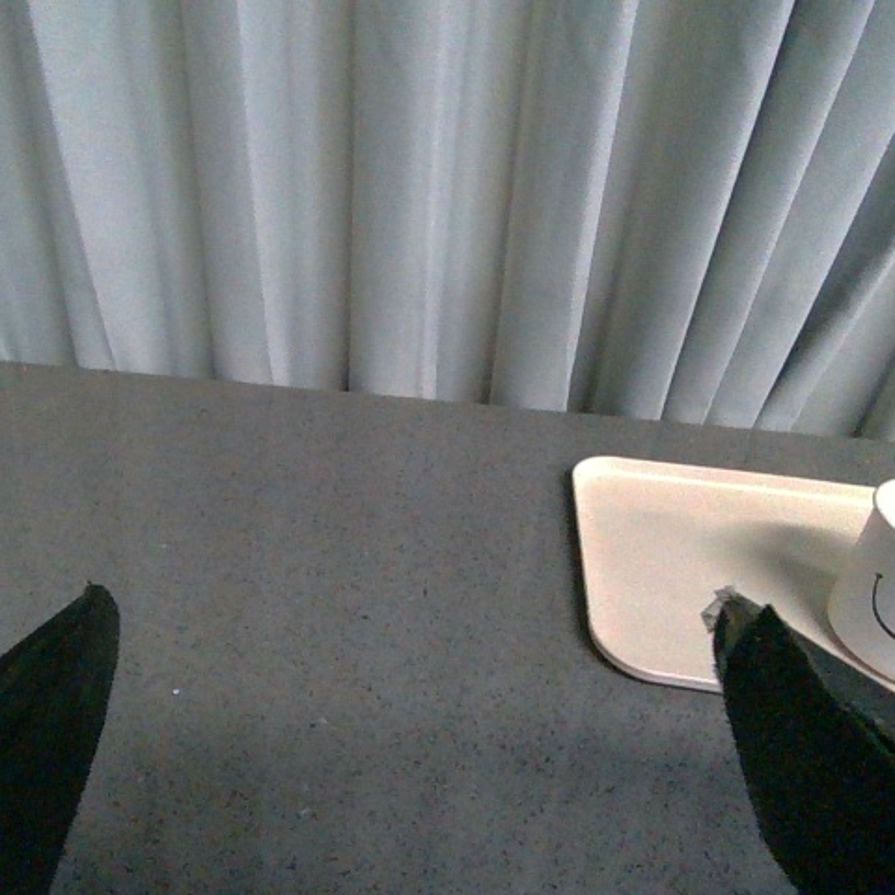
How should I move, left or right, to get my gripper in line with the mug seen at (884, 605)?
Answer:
Confirmed: right.
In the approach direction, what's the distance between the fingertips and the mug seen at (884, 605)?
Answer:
Around 23 cm forward.
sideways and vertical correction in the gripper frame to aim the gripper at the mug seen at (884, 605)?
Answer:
Move the gripper 29 cm right and 20 cm down.
